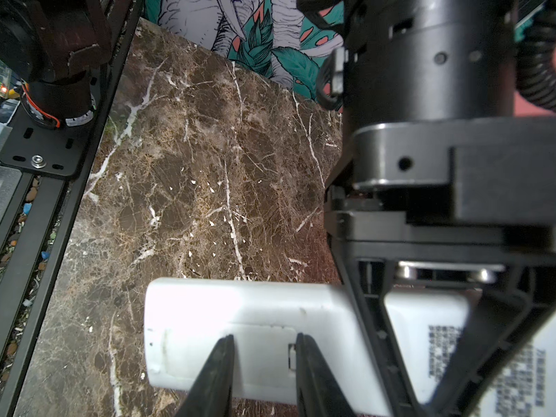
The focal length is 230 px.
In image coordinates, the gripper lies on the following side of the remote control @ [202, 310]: right.
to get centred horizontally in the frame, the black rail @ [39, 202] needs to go right.
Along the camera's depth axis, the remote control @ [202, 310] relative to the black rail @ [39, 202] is closer.
